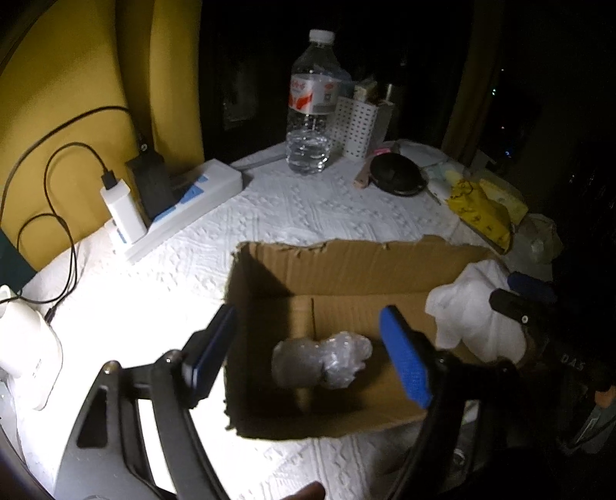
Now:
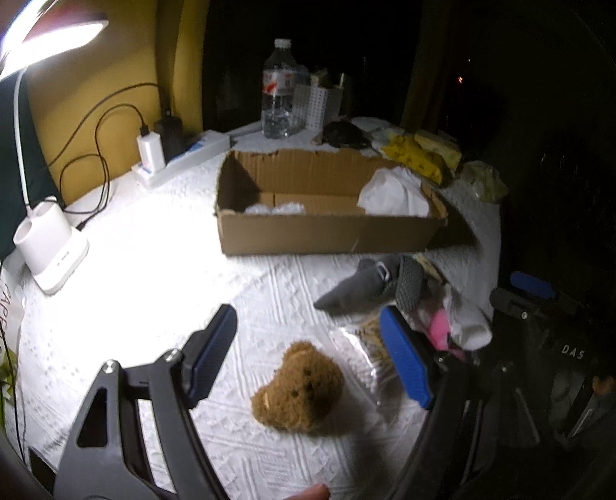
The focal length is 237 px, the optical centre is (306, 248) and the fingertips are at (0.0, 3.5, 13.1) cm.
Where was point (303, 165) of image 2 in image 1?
[362, 262]
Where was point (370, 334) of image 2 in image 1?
out of view
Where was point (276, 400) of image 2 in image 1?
out of view
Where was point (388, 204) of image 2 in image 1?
[468, 319]
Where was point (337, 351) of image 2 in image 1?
out of view
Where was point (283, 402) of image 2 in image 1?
out of view
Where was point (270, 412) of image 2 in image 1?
out of view
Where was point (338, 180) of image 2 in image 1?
[408, 277]
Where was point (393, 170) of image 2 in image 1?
[479, 265]
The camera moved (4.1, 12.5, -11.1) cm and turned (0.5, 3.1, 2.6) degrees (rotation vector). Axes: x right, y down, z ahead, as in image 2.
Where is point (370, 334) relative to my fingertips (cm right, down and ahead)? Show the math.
Same point in image 1: out of view, so can't triangulate
Depth ≈ 18.1 cm
Right of the camera ≈ 5.3 cm
Down from the camera ≈ 7.1 cm
Offset = (right, down, depth) - fingertips = (5.3, 7.1, 18.1) - (0.0, 3.5, 13.1) = (5.3, 3.6, 5.0) cm
If I closed now, would that point be between the fingertips? no
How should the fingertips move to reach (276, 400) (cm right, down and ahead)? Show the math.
Same point in image 1: out of view, so can't triangulate
Depth ≈ 13.7 cm
Right of the camera ≈ -2.0 cm
Down from the camera ≈ 10.4 cm
Offset = (right, down, depth) - fingertips = (-2.0, 10.4, 13.7) - (0.0, 3.5, 13.1) = (-2.0, 6.9, 0.6) cm
If I closed now, would that point be between the fingertips? no
